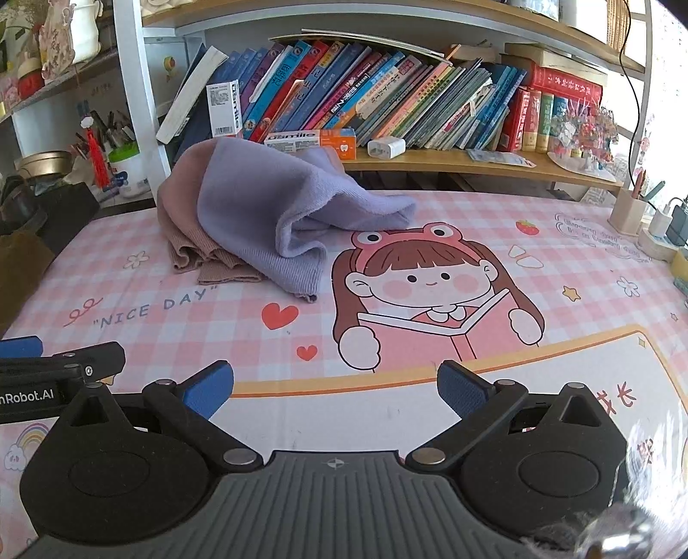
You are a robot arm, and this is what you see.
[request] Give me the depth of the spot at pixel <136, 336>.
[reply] Approx. 10.9 in.
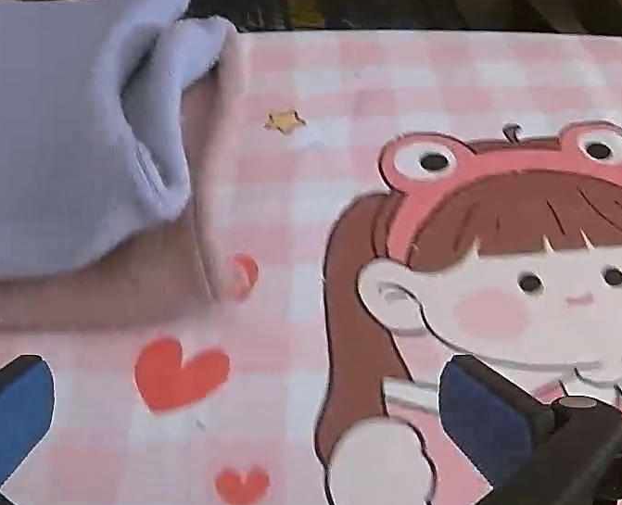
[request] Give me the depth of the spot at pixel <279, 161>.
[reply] Approx. 13.0 in.
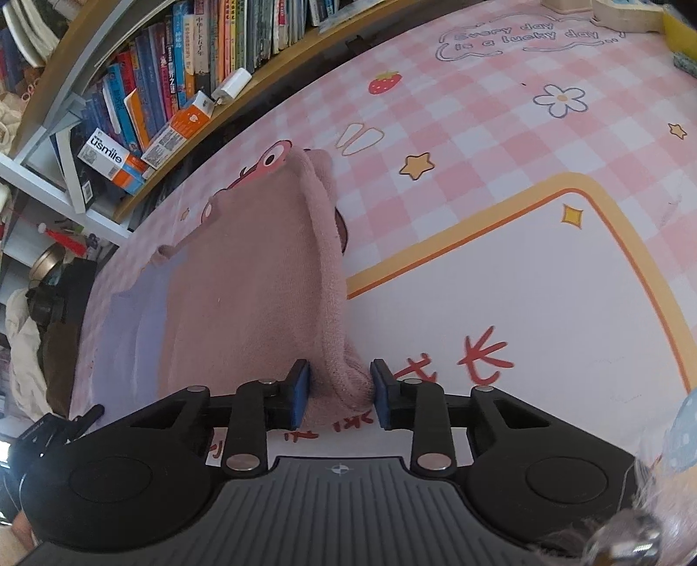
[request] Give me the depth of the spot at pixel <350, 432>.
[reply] Approx. 6.6 in.
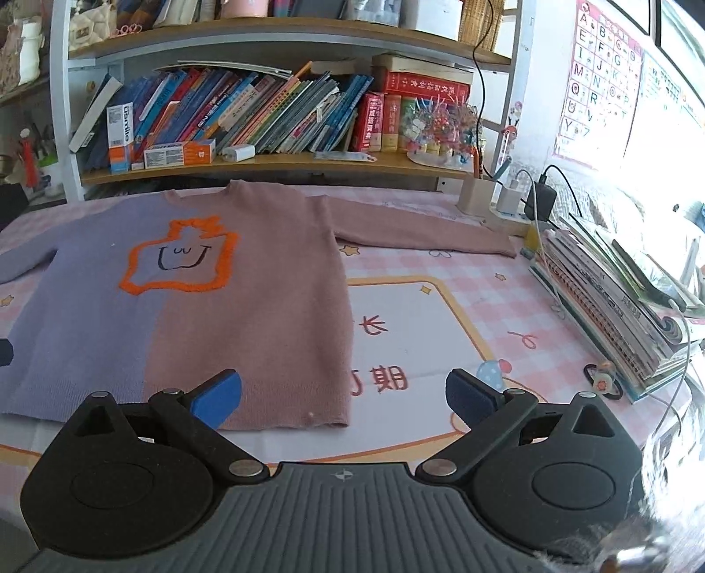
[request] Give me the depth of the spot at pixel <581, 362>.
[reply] Approx. 11.4 in.
